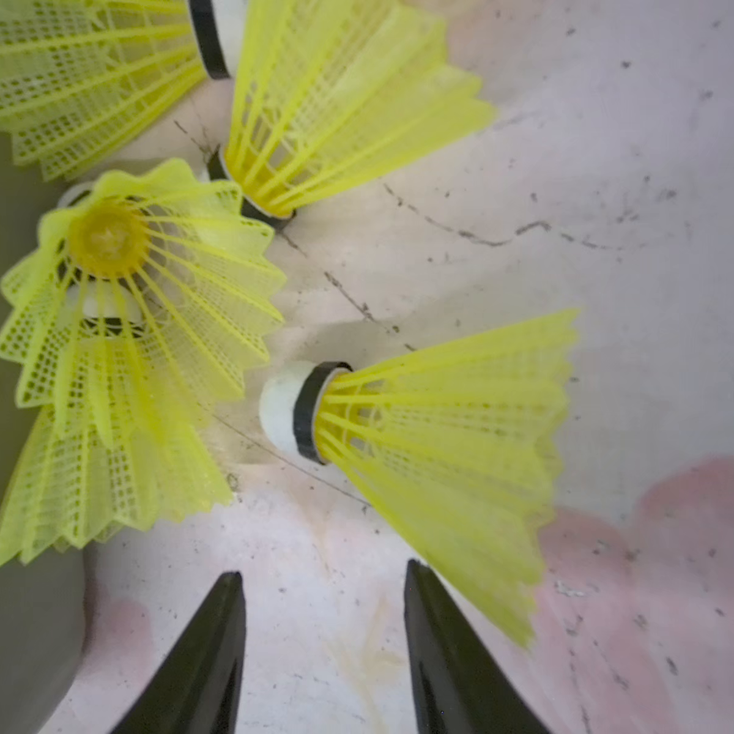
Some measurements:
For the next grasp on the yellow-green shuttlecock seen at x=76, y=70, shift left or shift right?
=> left
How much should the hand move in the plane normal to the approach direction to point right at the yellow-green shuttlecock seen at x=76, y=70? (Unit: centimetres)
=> left 6.2 centimetres; up 10.2 centimetres
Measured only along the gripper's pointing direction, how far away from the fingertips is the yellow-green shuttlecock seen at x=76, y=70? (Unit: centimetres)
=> 5.8 centimetres
